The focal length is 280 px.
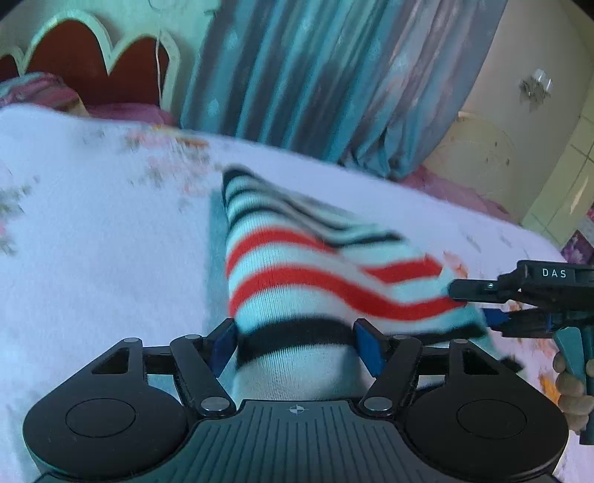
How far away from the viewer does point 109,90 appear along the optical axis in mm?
970

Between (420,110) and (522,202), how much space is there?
1.762 meters

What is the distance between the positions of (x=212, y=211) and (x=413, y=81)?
5.019ft

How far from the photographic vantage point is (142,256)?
190 millimetres

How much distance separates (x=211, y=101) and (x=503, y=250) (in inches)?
53.46

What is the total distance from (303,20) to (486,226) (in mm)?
1208

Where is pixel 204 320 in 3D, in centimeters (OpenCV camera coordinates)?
(-6.2, 4.2, 17.3)

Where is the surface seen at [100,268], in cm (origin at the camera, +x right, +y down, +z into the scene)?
(-14.6, 0.9, 16.6)

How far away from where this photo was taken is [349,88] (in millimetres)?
1264

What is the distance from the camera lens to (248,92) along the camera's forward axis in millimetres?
1179

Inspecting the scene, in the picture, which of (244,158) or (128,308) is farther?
(244,158)

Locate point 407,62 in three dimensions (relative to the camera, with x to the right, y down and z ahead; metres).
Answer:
(0.582, -1.043, 1.127)

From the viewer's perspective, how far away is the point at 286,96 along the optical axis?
123.2 cm

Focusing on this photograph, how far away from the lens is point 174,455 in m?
0.042

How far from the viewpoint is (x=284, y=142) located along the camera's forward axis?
141.5 centimetres

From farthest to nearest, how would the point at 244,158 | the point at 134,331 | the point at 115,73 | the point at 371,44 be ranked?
the point at 371,44 → the point at 115,73 → the point at 244,158 → the point at 134,331

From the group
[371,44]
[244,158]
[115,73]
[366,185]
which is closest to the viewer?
[244,158]

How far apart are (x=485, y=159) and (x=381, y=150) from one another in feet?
3.357

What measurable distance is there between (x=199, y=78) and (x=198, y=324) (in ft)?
4.411

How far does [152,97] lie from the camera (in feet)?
3.533

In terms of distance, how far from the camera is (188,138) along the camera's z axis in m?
0.359

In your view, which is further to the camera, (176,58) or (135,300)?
(176,58)

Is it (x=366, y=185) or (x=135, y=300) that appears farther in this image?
(x=366, y=185)
